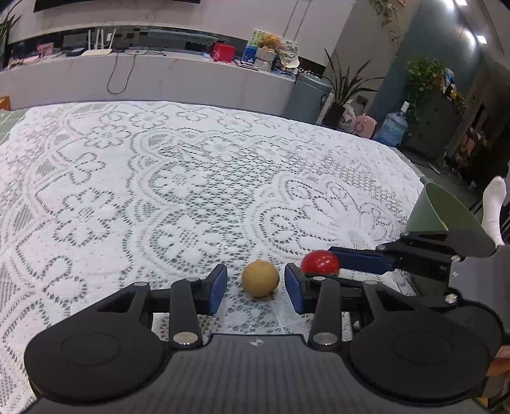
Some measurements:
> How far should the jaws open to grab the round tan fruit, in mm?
26 millimetres.
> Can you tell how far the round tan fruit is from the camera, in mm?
157 millimetres.
